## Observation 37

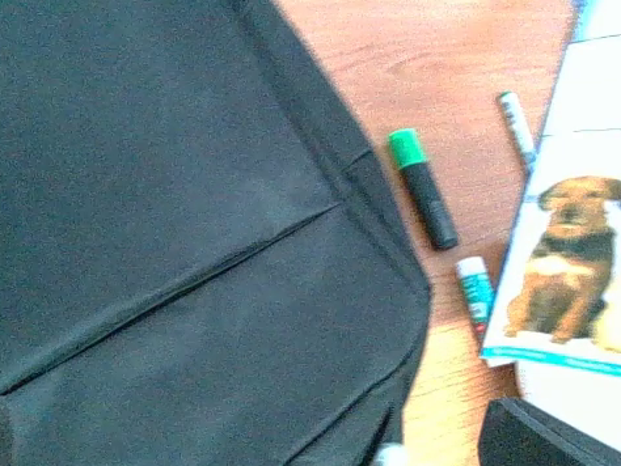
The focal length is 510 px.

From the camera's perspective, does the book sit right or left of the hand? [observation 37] right
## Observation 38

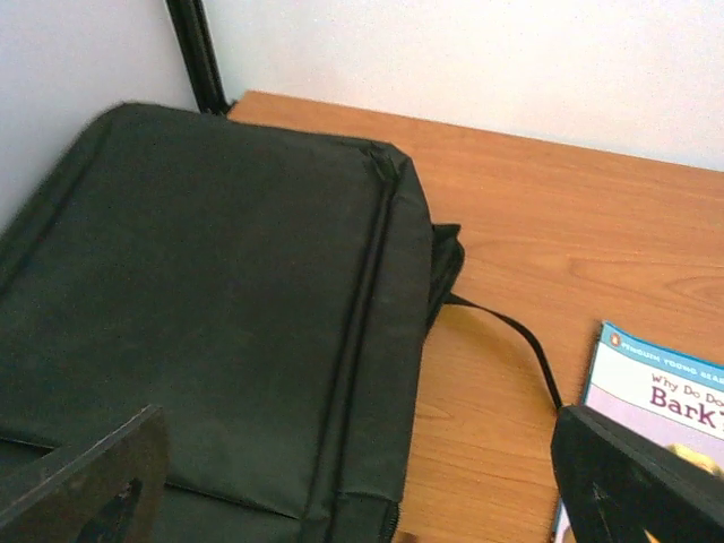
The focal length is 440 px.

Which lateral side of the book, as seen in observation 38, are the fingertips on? left
